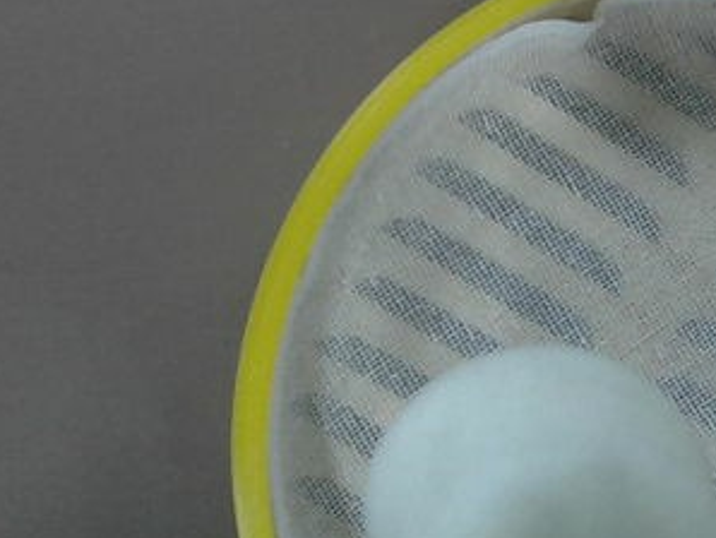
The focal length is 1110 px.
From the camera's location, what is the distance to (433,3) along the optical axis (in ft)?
0.955

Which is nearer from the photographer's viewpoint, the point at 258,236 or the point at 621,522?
the point at 621,522

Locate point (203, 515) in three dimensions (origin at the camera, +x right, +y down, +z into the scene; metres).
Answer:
(-0.038, 0.061, 0.281)

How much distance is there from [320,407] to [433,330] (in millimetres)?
32

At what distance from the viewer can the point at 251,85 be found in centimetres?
28.8

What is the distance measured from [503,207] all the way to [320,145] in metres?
0.051

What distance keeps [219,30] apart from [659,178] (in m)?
0.117

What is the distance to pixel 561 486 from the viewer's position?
14.8 centimetres

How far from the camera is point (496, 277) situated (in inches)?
10.59

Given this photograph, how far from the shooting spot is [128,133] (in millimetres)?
286

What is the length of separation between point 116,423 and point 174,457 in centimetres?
1.6

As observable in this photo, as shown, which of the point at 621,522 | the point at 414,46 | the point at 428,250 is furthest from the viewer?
the point at 414,46

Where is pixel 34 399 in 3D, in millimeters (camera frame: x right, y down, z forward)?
(-78, 32, 282)

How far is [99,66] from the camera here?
0.286 metres

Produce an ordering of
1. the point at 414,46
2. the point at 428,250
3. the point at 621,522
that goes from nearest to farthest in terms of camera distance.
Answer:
the point at 621,522
the point at 428,250
the point at 414,46

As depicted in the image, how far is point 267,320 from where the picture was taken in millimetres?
242

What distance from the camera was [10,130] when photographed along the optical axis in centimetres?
28.5

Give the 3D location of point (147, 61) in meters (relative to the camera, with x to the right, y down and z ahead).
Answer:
(-0.052, -0.052, 0.287)

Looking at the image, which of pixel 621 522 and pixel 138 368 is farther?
pixel 138 368

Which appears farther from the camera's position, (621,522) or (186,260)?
(186,260)

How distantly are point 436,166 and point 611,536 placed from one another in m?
0.138

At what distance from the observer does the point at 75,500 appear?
28.1 cm

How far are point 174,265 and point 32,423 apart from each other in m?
0.051
